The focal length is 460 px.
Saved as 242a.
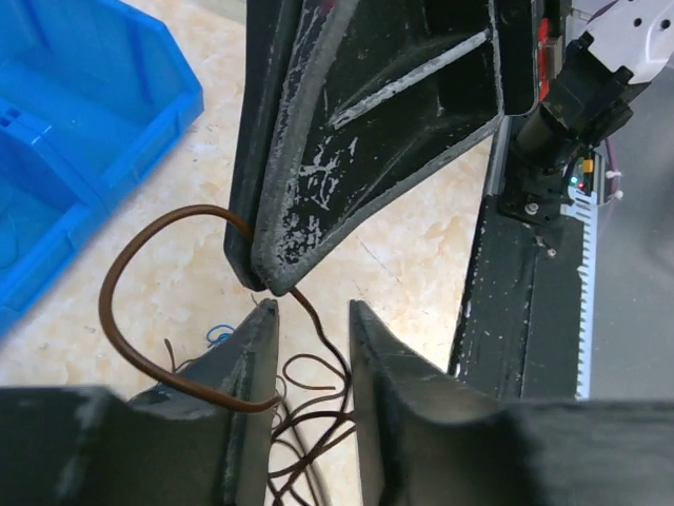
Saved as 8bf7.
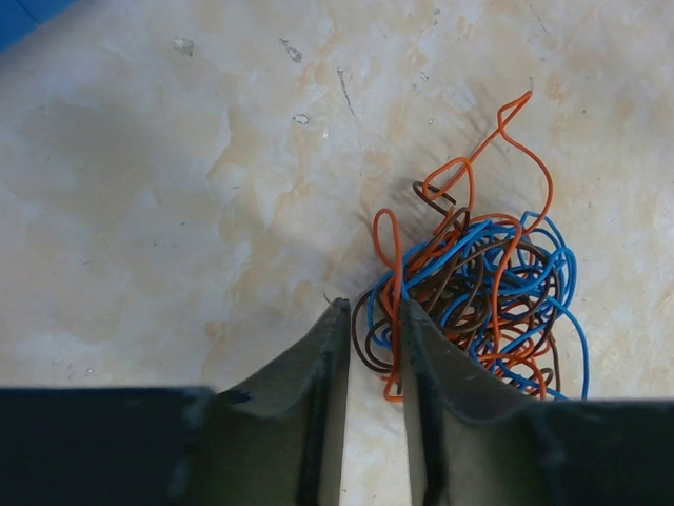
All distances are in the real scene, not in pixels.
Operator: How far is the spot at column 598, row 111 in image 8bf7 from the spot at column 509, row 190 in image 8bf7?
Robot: approx. 7.0 cm
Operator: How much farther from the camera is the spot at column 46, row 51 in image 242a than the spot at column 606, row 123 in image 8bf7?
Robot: 26.0 cm
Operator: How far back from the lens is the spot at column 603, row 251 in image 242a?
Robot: approx. 51.4 cm
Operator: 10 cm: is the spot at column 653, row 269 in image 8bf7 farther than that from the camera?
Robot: yes
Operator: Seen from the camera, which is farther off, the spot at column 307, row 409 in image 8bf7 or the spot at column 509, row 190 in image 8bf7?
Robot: the spot at column 509, row 190 in image 8bf7
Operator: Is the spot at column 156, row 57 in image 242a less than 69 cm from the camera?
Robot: yes
